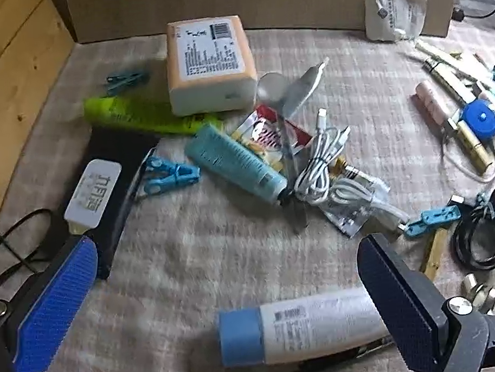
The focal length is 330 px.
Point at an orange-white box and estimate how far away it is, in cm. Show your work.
Position in the image: (208, 63)
Edges: (166, 68), (254, 63)
Apparent size = sqrt((254 - 166)**2 + (68 - 63)**2) = 88 px
True size ~ 8.5 cm
Depth = focal length * true size / apparent size = 330 * 8.5 / 88 = 31.9 cm
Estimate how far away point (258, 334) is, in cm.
19.4
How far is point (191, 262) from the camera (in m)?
0.257
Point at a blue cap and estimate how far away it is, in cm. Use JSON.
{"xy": [242, 338], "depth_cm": 19.4}
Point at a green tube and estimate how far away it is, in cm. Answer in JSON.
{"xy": [146, 115], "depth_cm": 33.7}
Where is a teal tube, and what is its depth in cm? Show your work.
Position in the image: (238, 164)
Edges: (227, 181), (248, 150)
Apparent size = sqrt((248 - 227)**2 + (181 - 150)**2) = 37 px
True size ~ 3.3 cm
Depth = focal length * true size / apparent size = 330 * 3.3 / 37 = 29.4 cm
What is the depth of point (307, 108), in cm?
33.9
